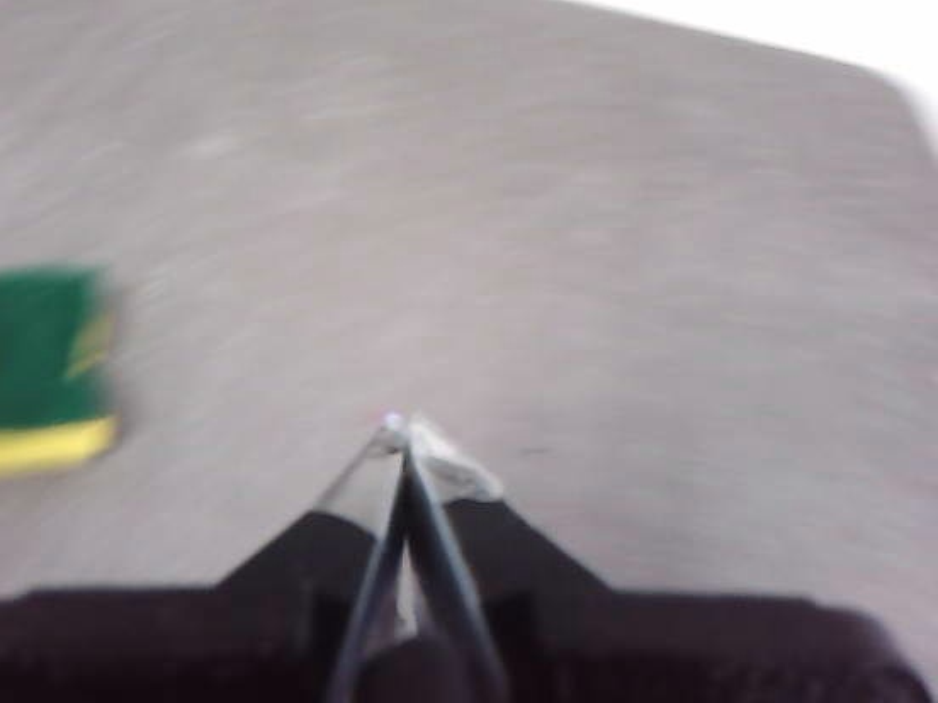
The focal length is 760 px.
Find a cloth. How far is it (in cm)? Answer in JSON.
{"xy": [29, 369], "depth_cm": 36.1}
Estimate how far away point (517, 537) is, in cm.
9.0
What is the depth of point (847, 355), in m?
0.516
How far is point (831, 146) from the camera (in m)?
0.688
